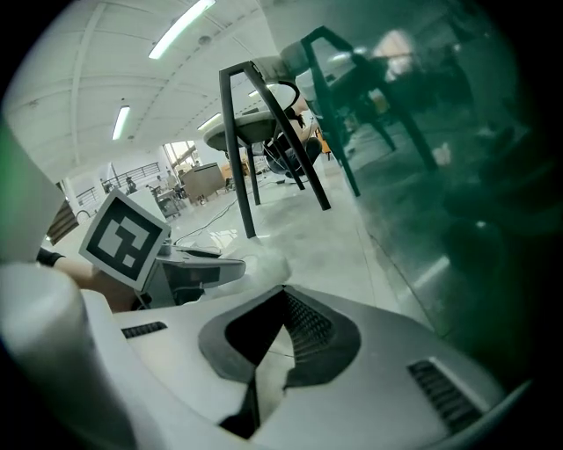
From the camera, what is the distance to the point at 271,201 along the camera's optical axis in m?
0.894

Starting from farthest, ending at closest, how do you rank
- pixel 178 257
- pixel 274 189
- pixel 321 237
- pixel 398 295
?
pixel 274 189, pixel 321 237, pixel 398 295, pixel 178 257

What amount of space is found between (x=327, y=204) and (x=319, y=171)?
95.7cm

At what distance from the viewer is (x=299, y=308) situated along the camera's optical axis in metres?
0.081

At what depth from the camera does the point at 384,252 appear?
0.822 ft

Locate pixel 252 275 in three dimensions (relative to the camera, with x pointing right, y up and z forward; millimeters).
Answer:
(-46, -78, 186)

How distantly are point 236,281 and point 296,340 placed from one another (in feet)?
0.399

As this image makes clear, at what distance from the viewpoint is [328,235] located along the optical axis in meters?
0.388

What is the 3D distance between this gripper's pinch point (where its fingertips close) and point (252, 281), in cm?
8.9

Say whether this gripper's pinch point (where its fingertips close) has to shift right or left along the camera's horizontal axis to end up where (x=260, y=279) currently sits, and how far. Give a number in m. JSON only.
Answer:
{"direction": "left", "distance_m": 0.025}

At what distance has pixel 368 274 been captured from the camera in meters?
0.232

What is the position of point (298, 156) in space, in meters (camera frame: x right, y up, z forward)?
(0.054, 0.231, 0.431)

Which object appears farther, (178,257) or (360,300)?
(360,300)

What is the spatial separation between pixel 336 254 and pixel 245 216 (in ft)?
1.107

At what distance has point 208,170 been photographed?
2.474 meters

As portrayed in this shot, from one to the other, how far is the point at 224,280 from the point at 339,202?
542 mm

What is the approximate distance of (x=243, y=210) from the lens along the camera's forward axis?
47.4 cm

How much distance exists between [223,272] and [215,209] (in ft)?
4.507

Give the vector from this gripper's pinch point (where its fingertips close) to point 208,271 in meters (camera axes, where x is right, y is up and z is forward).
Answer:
(-0.080, -0.003, 0.030)

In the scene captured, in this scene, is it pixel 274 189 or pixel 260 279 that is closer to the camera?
pixel 260 279

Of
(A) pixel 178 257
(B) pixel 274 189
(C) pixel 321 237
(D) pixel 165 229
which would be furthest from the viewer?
(B) pixel 274 189

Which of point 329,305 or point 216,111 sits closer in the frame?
point 329,305

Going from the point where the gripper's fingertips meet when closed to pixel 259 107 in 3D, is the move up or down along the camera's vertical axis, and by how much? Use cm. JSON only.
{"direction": "up", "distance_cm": 75.9}

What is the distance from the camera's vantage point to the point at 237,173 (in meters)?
0.417

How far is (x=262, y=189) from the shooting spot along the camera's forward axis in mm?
1432

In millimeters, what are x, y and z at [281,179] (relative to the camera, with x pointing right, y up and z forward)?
(-22, 470, 1418)

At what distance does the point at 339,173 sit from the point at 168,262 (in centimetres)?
118.8
